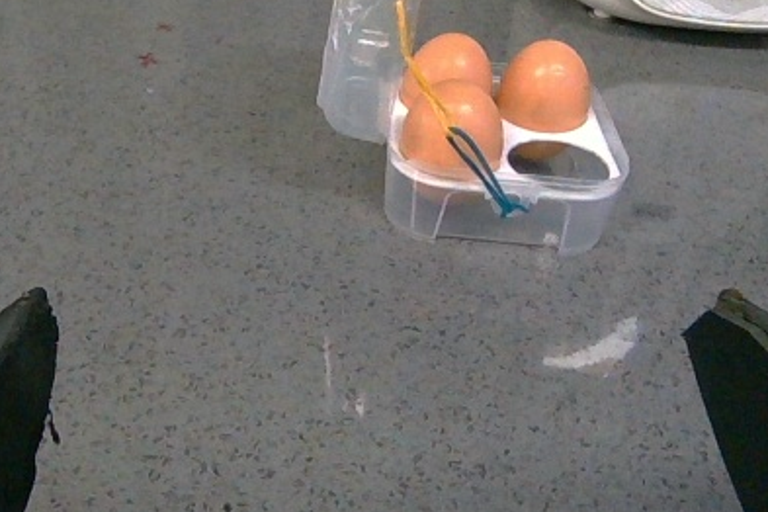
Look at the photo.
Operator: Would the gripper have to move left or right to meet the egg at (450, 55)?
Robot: right
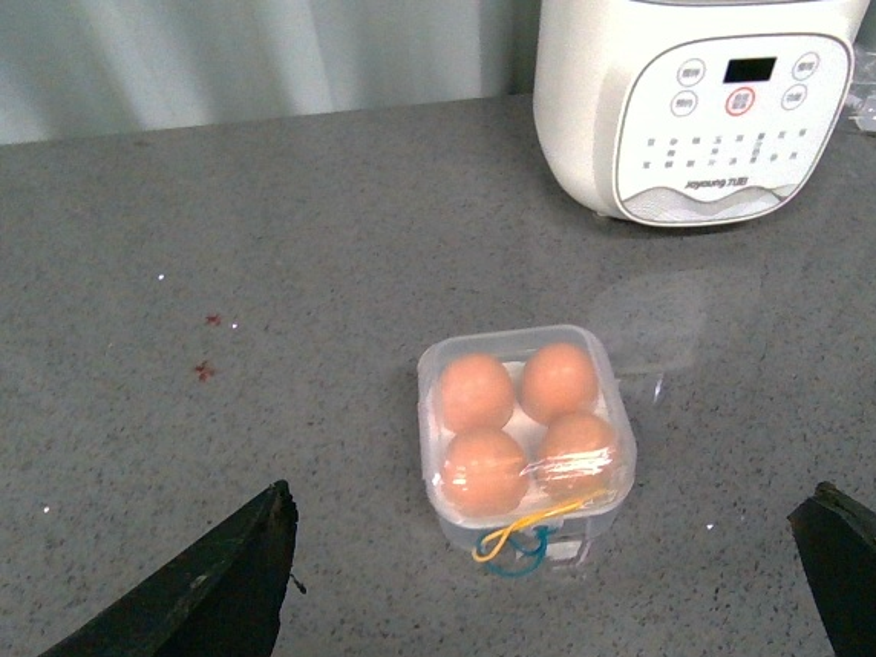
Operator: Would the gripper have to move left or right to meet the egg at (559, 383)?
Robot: right
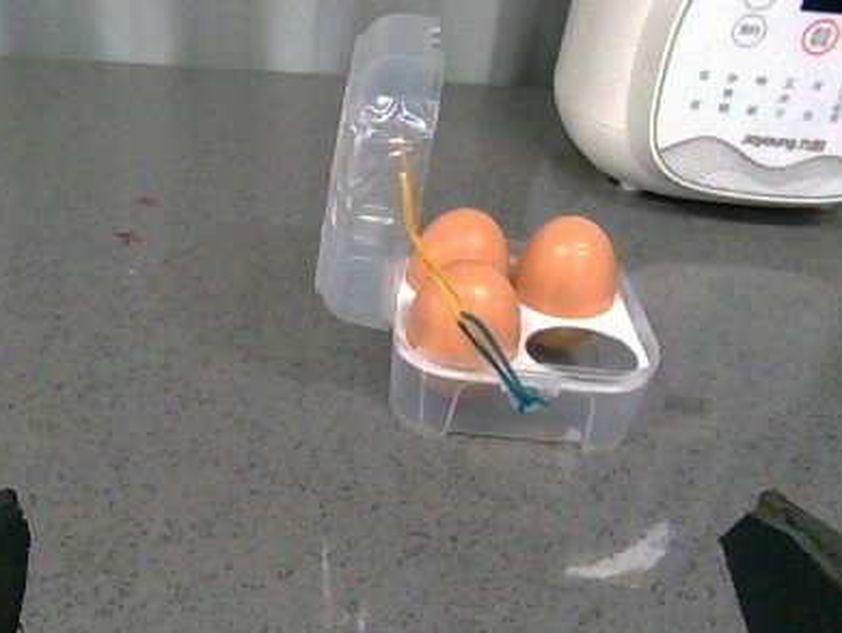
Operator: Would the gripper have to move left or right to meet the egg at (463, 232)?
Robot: right
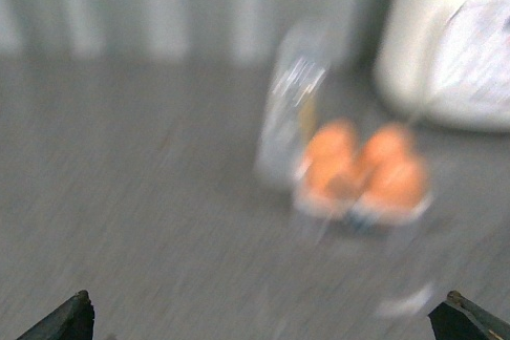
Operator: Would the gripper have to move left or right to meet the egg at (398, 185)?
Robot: right
